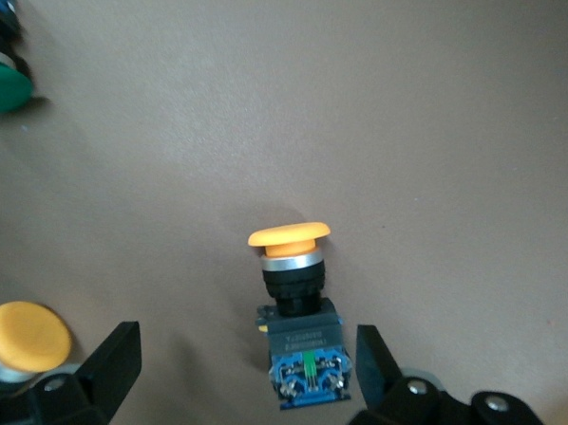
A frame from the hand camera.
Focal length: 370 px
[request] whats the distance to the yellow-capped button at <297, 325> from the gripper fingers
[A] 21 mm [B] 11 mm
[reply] [A] 21 mm
